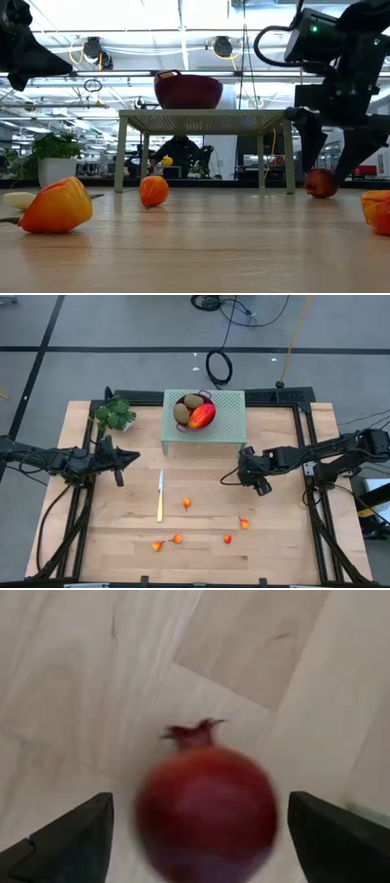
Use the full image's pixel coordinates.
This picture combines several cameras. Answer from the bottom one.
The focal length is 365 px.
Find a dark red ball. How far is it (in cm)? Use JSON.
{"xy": [206, 819], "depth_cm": 10.3}
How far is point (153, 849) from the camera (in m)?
0.110
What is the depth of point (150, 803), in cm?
11.1
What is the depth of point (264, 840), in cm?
10.8
